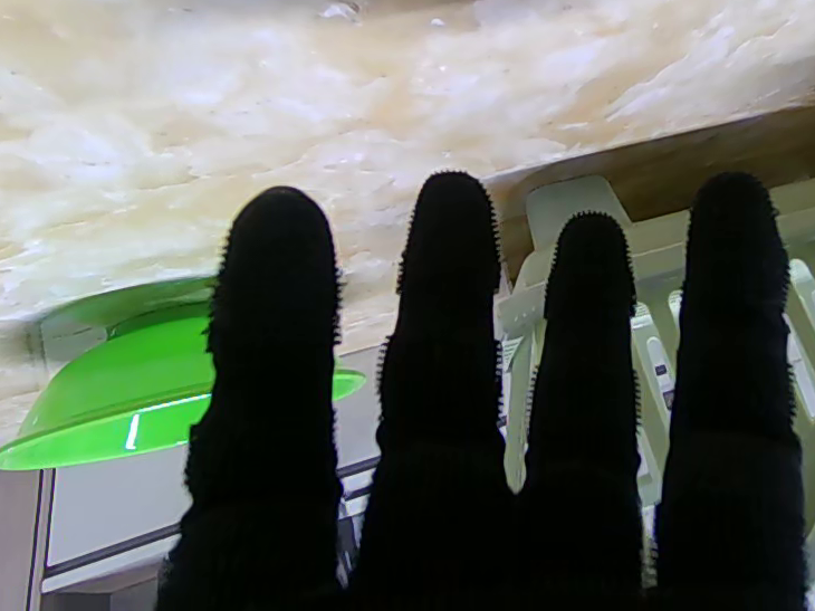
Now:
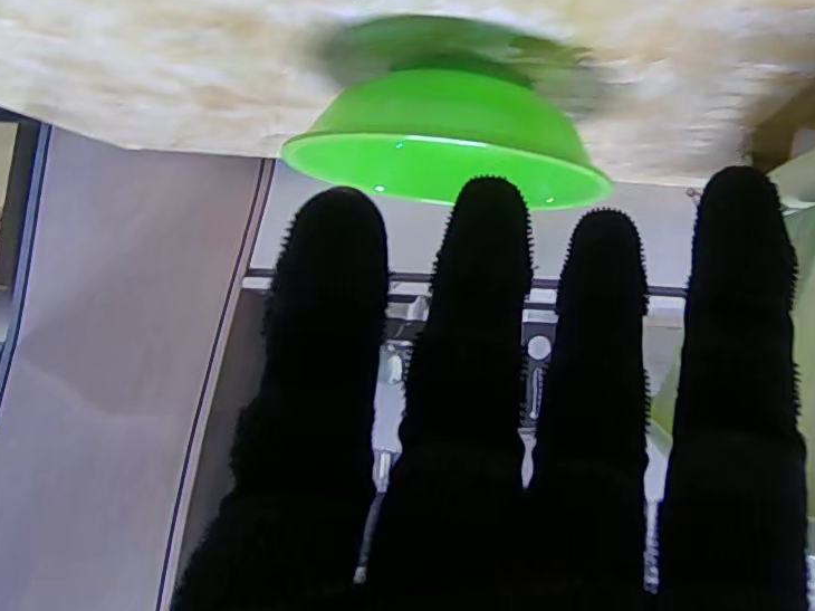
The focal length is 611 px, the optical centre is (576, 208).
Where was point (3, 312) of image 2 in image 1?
out of view
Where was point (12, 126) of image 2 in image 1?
out of view
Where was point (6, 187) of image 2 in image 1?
out of view
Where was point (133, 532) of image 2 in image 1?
out of view
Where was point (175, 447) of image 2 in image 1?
out of view
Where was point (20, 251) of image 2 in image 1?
out of view
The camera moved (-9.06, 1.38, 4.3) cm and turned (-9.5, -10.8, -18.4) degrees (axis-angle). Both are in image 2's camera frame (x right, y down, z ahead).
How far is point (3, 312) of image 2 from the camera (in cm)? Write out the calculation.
Match in image 1: out of view, so can't triangulate
Depth by eye ≈ 57.1 cm
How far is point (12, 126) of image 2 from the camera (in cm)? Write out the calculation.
Match in image 1: out of view, so can't triangulate
Depth by eye ≈ 59.2 cm
